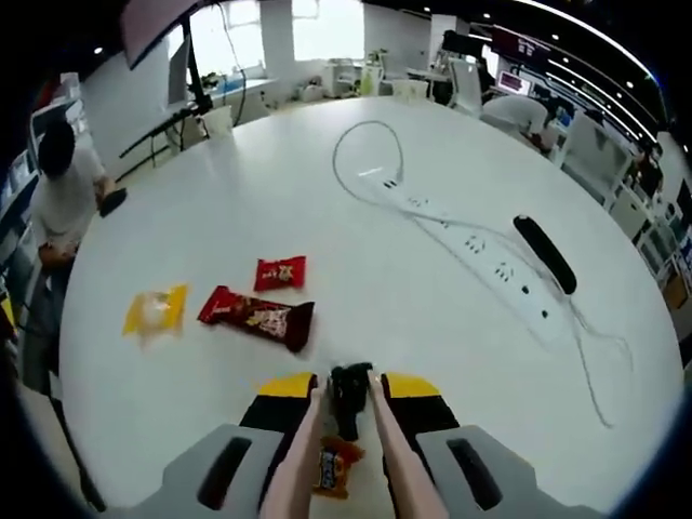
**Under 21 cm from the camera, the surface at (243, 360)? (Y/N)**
Y.

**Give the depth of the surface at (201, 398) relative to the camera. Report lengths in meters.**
0.123 m.

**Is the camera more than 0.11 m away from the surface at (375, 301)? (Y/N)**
Y.

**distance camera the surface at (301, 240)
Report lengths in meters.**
0.215 m.

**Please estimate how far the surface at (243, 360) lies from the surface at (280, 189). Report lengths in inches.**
8.2 in.

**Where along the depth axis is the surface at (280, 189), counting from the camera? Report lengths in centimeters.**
26.9 cm.

